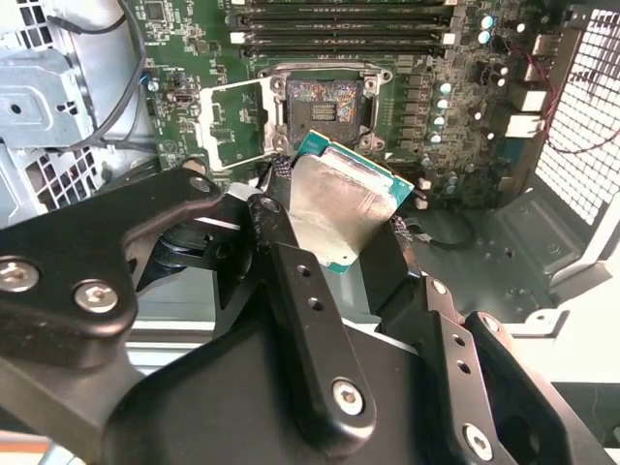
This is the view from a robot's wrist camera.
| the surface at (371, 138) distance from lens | 0.315 m. |
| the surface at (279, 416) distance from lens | 0.061 m. |
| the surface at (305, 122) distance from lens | 0.311 m. |
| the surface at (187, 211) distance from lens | 0.093 m. |
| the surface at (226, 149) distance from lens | 0.329 m. |
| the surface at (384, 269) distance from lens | 0.138 m. |
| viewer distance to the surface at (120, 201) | 0.083 m. |
